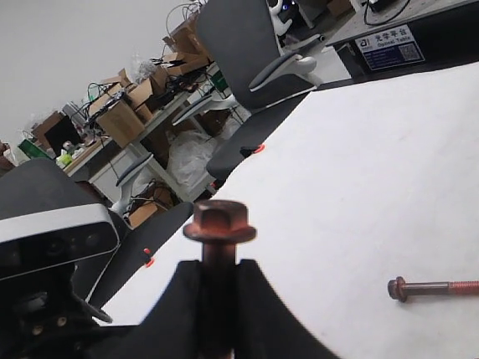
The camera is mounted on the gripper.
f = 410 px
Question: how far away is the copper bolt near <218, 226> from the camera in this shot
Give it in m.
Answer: 0.101 metres

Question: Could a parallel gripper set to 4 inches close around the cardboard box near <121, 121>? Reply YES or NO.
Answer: NO

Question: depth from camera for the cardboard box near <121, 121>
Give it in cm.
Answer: 238.3 centimetres

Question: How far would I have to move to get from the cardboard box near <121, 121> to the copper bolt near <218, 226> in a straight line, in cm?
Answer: 238.0 centimetres

